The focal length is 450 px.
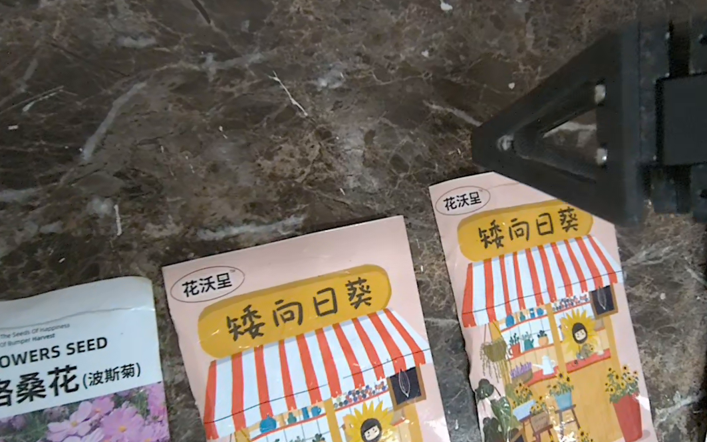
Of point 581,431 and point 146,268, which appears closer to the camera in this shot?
point 146,268

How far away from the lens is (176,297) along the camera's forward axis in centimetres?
20.7

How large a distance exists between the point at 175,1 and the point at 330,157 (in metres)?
0.10

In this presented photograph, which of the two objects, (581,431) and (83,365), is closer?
(83,365)

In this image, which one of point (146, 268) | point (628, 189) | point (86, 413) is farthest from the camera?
point (146, 268)

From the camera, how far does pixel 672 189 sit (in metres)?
0.15

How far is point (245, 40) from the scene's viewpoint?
229 millimetres

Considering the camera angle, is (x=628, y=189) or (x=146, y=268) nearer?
(x=628, y=189)

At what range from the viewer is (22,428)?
18.5 cm

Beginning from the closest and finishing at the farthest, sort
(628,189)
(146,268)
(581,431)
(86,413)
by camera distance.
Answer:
(628,189), (86,413), (146,268), (581,431)

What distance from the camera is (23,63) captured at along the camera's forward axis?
21.1 centimetres

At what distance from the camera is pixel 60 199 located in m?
0.21

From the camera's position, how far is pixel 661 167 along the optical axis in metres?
0.15

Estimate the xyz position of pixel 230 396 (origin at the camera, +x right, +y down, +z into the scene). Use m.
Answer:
(-0.052, 0.072, 0.203)

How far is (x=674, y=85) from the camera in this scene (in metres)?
0.13

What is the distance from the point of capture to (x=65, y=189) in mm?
208

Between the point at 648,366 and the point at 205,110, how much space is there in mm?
281

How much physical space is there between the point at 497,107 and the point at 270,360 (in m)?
0.18

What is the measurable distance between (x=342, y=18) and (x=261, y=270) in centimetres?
12.9

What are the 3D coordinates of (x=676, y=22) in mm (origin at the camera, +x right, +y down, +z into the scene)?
(109, -63, 138)

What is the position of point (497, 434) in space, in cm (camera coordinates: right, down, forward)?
(7.5, 10.3, 22.1)

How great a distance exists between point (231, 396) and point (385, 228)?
3.90 inches

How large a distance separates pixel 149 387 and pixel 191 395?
1.7cm
